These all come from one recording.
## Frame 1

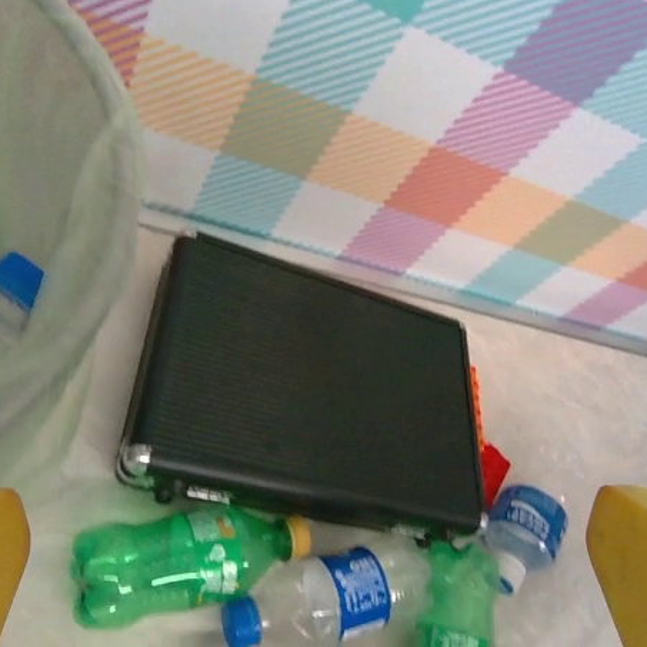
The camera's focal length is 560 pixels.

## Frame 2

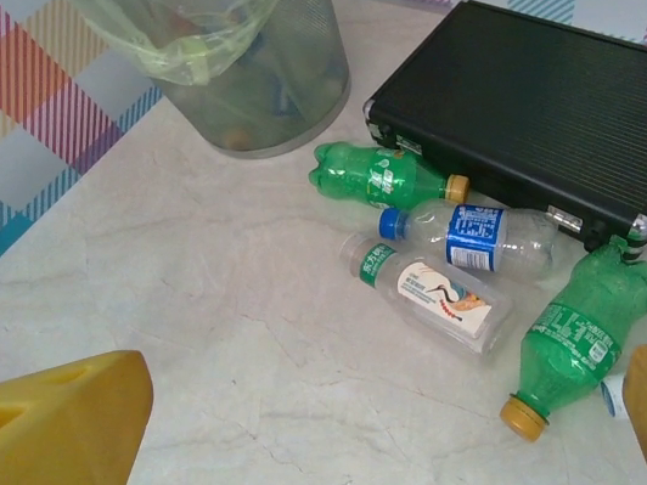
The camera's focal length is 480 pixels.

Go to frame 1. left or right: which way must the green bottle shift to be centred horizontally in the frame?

right

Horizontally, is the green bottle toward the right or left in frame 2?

right

